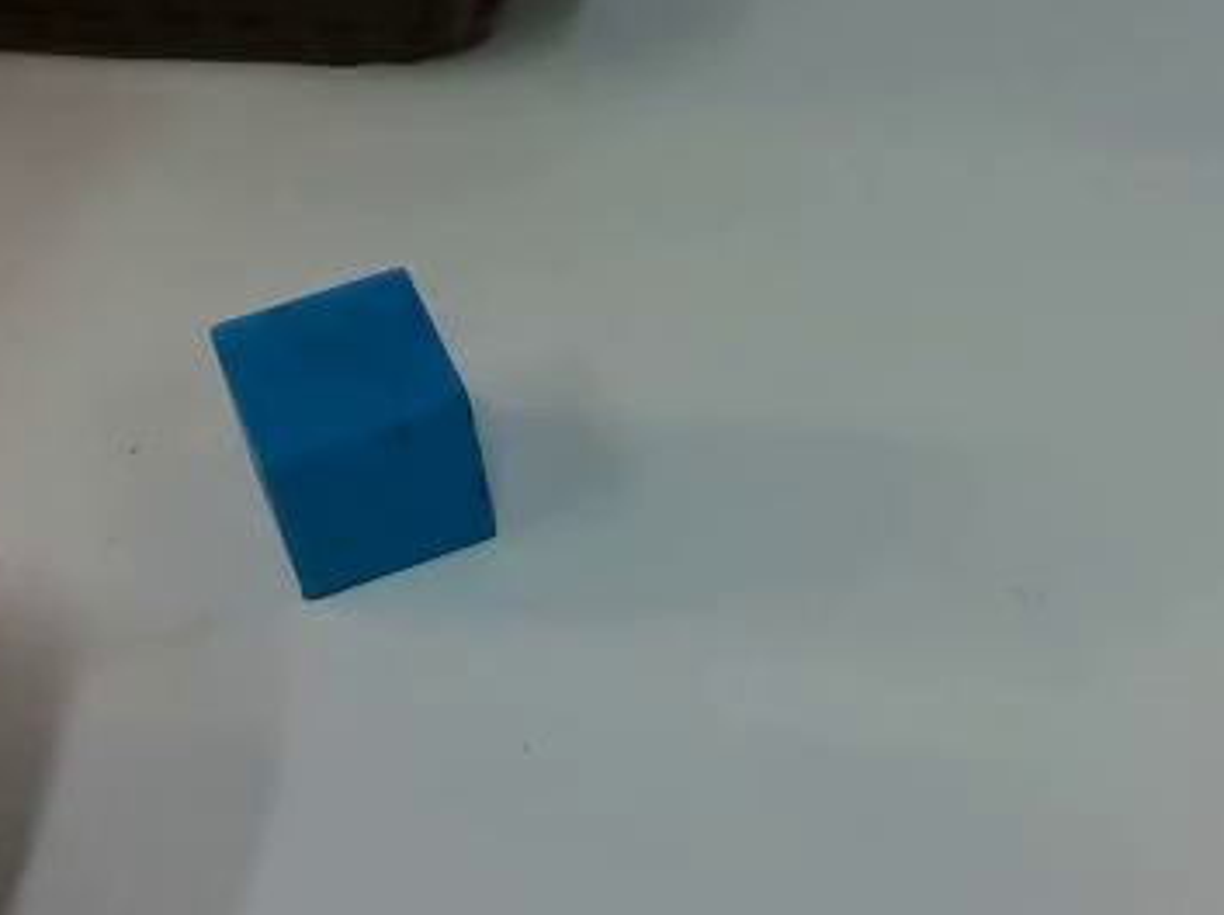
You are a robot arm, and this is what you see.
Taking its longest dimension, the blue cube measures about 6.8 centimeters.
Edge to edge, the blue cube spans 4.8 centimeters.
In this image, the depth of the blue cube is roughly 48.3 centimeters.
